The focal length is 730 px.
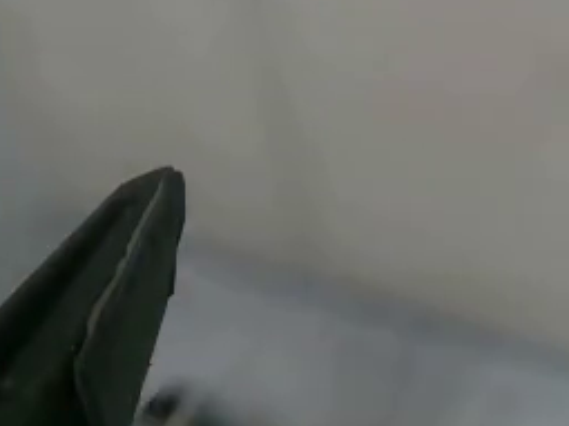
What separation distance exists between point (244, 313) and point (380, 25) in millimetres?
536

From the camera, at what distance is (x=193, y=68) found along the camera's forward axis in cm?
69.7

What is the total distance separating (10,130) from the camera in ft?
3.073

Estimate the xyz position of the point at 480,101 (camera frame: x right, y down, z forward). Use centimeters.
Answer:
(15.1, -8.6, 54.3)

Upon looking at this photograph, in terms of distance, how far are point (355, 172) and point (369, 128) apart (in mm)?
62

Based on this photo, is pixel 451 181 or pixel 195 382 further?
pixel 195 382

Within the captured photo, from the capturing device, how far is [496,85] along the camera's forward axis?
0.525 metres

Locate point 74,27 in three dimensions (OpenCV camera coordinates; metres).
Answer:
(-0.196, -0.178, 0.739)

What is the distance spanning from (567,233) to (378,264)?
0.754 feet

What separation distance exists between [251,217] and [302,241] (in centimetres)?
6.4

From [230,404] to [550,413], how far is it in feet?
1.248

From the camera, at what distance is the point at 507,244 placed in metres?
0.635

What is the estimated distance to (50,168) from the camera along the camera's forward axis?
960 mm

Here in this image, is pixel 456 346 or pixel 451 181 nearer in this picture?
pixel 451 181

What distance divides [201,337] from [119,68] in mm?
389

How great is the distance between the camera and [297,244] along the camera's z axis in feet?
2.696

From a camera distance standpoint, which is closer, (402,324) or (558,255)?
(558,255)

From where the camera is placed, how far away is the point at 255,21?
2.013 ft

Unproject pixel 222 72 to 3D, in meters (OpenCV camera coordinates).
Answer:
(-0.053, -0.128, 0.682)

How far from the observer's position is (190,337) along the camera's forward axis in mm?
991

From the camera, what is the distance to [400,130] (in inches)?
24.07
